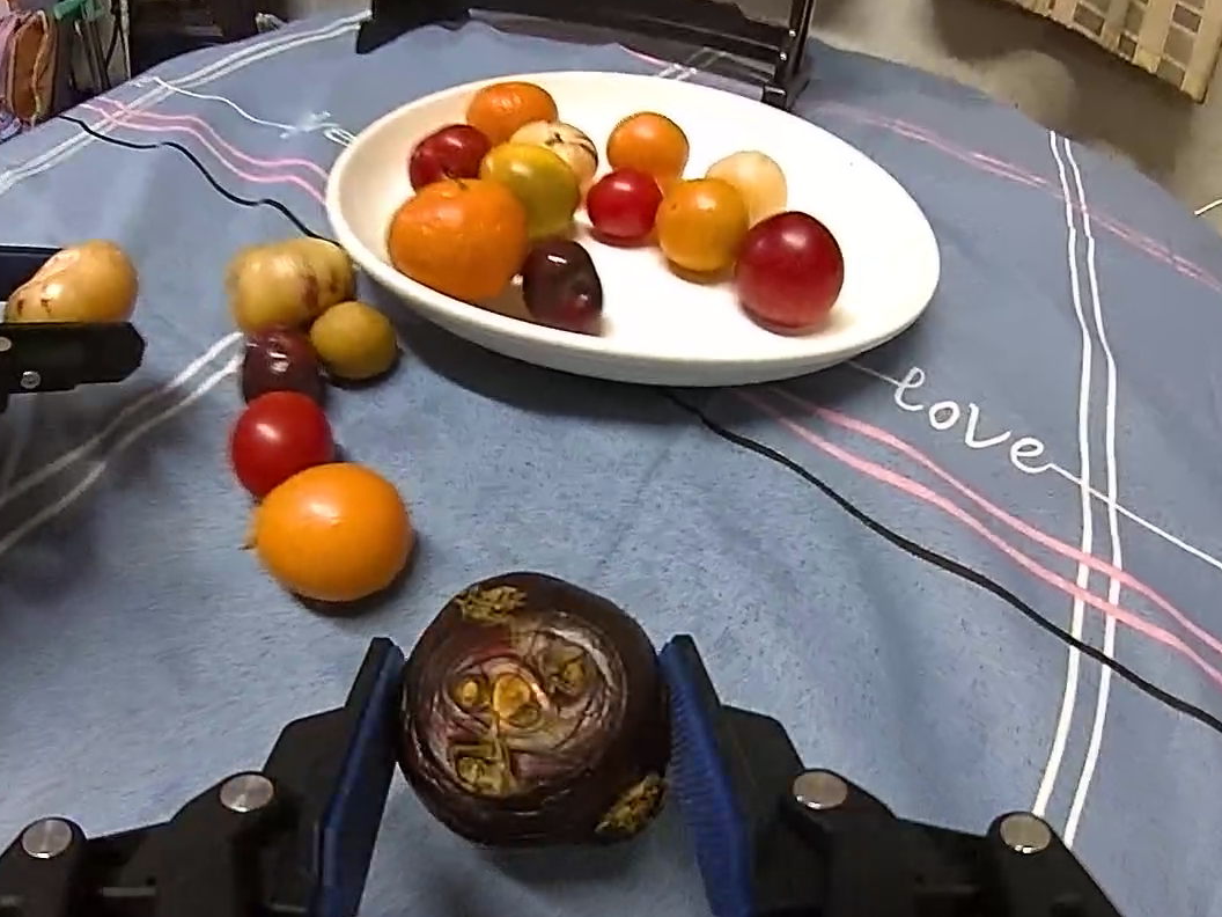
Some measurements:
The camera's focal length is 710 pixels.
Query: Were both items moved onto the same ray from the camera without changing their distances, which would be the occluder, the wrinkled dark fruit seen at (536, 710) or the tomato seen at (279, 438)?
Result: the wrinkled dark fruit
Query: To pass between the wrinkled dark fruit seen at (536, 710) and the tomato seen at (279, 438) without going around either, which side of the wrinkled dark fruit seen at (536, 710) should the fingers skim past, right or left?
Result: left
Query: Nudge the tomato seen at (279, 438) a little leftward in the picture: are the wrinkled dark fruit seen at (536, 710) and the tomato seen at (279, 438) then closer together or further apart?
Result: further apart
